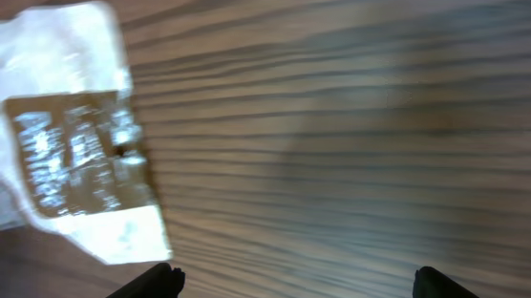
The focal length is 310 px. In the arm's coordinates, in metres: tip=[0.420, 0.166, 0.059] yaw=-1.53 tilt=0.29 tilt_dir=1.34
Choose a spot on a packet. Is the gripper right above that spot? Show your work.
Packet: pixel (74, 186)
Going straight down, the gripper lands at: (340, 195)
Error right in the picture ≈ -0.184 m
Error up in the picture ≈ -0.020 m, after correcting for the viewing angle (in raw pixels, the point is above the landing spot)
Picture right, in the arm's axes = (cos(yaw), sin(yaw)) = (cos(-1.53), sin(-1.53)) = (0.041, -0.999)
Picture up, in the arm's axes = (-sin(yaw), cos(yaw)) = (0.999, 0.041)
Move = error right · picture right + error up · picture up = -0.184 · (0.041, -0.999) + (-0.020) · (0.999, 0.041) = (-0.028, 0.183) m
Target = tip + move = (0.420, 0.166) + (-0.028, 0.183) = (0.392, 0.349) m
Distance to move = √((-0.028)² + 0.183²) = 0.185 m
Lined up (within 0.02 m)? 0.185 ≥ 0.02, so no
